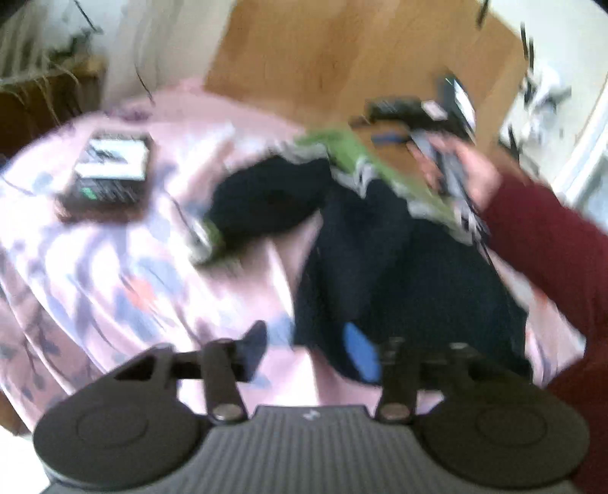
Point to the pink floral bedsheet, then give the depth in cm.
x=113, y=288, 15.6 centimeters
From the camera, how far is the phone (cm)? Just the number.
20.5
